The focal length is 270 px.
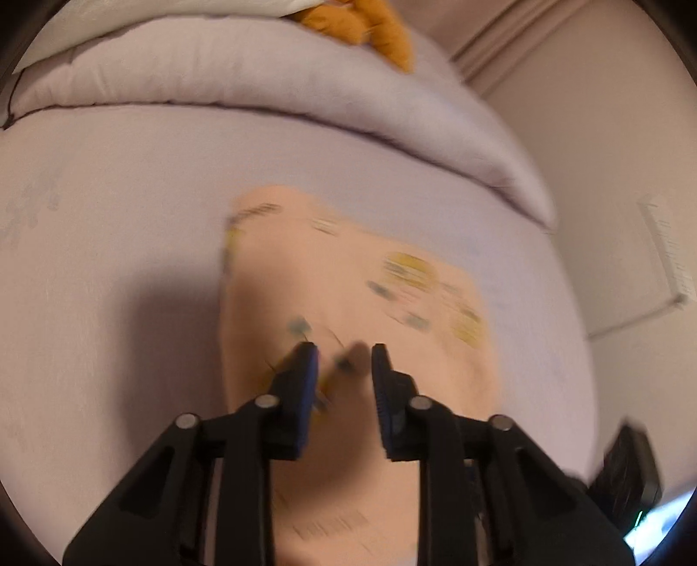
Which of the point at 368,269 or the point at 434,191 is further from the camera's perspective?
the point at 434,191

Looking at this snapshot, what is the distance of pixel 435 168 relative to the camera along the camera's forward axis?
0.343 meters

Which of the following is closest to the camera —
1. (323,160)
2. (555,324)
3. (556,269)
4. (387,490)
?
(387,490)

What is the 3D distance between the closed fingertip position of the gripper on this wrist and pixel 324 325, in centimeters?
2.0

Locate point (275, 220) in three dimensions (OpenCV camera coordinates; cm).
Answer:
(-4.2, -3.6, 14.2)

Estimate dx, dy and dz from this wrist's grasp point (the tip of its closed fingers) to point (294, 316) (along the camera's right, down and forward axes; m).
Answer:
(-0.027, -0.020, -0.005)

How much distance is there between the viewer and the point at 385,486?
0.376 ft

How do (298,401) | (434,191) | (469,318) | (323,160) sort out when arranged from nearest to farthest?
(298,401), (469,318), (323,160), (434,191)

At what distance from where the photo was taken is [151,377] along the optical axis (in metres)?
0.104

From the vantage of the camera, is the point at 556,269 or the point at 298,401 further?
the point at 556,269

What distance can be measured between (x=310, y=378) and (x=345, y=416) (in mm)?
46

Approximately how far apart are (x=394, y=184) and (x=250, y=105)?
0.566 ft

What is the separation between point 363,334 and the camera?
0.142m

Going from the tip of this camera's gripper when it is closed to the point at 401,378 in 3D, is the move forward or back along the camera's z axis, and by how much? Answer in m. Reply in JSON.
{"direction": "back", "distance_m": 0.038}

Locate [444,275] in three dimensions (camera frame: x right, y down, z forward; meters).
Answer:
(0.069, -0.007, 0.189)

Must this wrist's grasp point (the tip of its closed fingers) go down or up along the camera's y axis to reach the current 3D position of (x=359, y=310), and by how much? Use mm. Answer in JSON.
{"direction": "up", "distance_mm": 21}

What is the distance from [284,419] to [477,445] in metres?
0.058

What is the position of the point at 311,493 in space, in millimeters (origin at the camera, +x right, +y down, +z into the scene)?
(-19, 99, 98)

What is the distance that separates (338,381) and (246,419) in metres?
0.066

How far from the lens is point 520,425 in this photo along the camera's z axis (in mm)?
232

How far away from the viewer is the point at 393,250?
17.5 cm

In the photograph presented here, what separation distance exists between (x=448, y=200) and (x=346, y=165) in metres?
0.154

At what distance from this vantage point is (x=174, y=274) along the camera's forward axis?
0.130 metres

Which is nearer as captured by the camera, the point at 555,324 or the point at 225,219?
the point at 225,219

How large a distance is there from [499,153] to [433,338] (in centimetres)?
35.7

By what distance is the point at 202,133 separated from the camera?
17.4 cm

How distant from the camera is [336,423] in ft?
0.385
